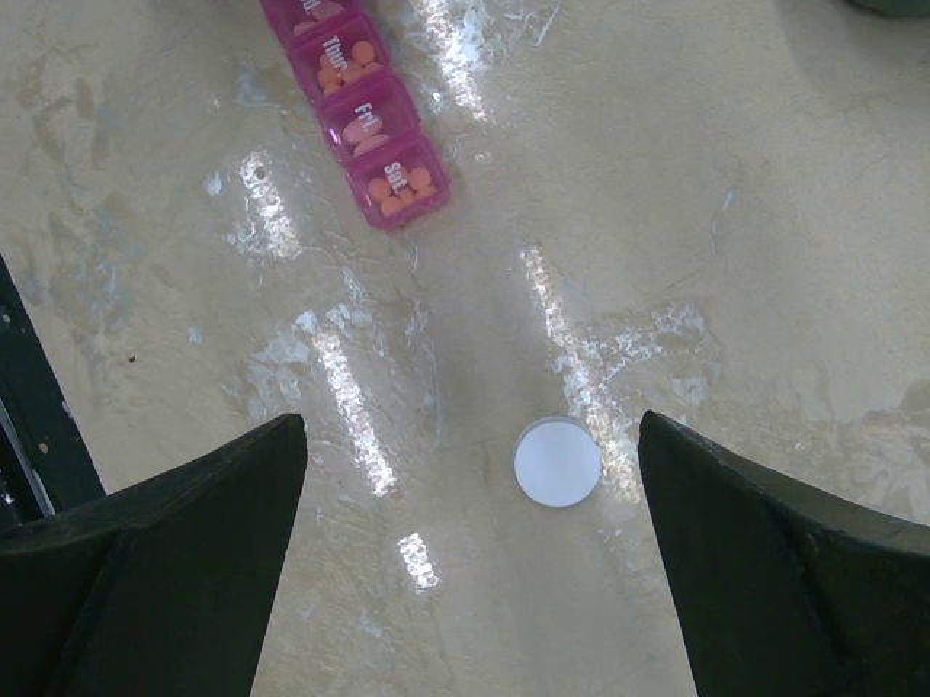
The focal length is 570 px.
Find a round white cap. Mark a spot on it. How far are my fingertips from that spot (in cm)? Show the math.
Where the fingertips would meet: pixel (471, 426), depth ≈ 14.9 cm
Round white cap: pixel (560, 462), depth ≈ 25.4 cm
Ahead = object depth − fingertip depth = 25.4 − 14.9 = 10.5 cm
Right of the fingertips ≈ 3.8 cm
Down from the fingertips ≈ 2.9 cm
Straight-line distance = √(ahead² + right² + down²) = √(10.5² + 3.8² + 2.9²) = 11.5 cm
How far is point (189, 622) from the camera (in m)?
0.090
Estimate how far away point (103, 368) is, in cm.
26.9
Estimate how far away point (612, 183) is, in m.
0.260
